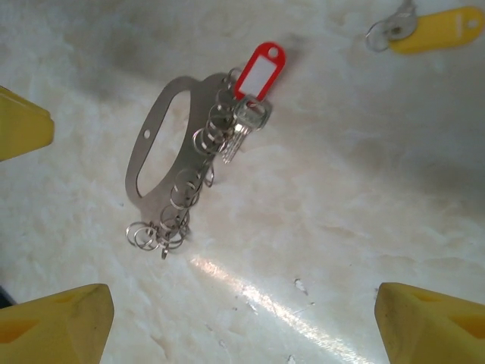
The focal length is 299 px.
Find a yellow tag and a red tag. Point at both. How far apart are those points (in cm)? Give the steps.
Yellow tag: at (435, 29), depth ≈ 17.6 cm
Red tag: at (258, 72), depth ≈ 20.6 cm
Difference in the image plane ≈ 10.5 cm
Depth difference = 20.6 − 17.6 = 3.0 cm
Distance = √(difference in the image plane² + depth difference²) = √(10.5² + 3.0²) = 10.9 cm
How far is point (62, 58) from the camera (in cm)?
32.9
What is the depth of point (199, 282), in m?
0.24
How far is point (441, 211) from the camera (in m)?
0.17
